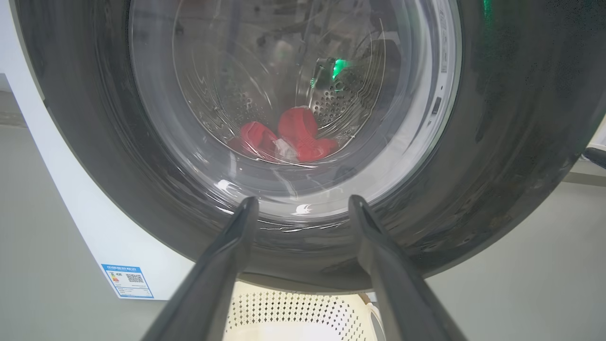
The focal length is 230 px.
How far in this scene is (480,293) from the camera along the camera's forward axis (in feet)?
2.089

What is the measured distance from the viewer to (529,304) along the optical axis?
62.2 cm

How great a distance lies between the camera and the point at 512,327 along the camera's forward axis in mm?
561

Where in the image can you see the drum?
[331, 102]

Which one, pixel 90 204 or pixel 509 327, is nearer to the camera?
pixel 90 204

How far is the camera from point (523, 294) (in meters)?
0.648

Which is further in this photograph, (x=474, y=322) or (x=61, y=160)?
(x=474, y=322)

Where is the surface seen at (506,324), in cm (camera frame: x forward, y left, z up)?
(56.7, -52.6, -36.4)

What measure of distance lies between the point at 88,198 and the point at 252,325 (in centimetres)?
38.0

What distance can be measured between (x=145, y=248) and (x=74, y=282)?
30.5cm

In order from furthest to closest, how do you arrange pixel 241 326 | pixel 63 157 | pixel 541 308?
pixel 541 308 → pixel 241 326 → pixel 63 157

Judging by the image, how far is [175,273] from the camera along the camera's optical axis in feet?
1.397

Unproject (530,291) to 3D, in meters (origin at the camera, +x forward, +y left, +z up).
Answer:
(0.656, -0.680, -0.326)

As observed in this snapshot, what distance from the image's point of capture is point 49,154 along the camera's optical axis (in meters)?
0.281

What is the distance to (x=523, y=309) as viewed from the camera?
60.7cm

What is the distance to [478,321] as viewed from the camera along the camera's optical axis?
22.21 inches

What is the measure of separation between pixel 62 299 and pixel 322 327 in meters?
0.570

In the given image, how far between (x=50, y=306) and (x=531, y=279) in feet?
4.144
